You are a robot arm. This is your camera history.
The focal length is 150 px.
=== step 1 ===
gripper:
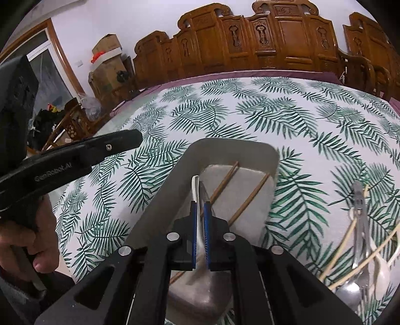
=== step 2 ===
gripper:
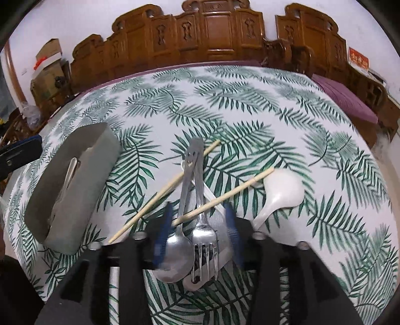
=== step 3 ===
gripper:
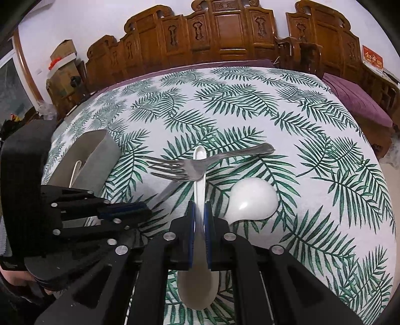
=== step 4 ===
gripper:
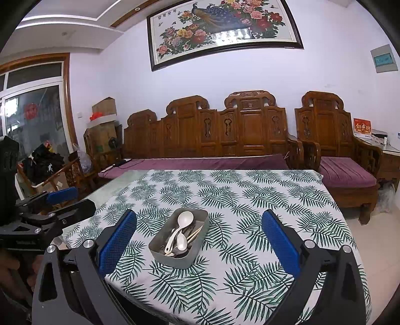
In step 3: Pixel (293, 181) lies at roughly 16.7 cm from the camera.
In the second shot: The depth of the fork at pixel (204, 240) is 13.8 cm.
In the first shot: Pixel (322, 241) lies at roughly 11.7 cm from the camera.
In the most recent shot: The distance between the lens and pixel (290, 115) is 127.4 cm.
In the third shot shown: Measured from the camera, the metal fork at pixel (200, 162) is 15.7 cm away.
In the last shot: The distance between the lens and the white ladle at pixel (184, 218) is 50.7 cm.
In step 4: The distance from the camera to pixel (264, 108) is 133.1 cm.
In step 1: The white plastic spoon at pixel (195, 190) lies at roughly 21.7 cm from the camera.
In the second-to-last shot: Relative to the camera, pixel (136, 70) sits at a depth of 118.0 cm.
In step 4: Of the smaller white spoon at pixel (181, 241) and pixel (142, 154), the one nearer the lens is the smaller white spoon at pixel (181, 241).
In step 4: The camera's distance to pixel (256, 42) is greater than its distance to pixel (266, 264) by 79.5 cm.
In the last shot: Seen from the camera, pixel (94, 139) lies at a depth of 179.8 cm.
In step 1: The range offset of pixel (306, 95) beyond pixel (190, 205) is 10.3 cm.
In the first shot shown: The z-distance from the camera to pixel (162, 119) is 45.1 cm.
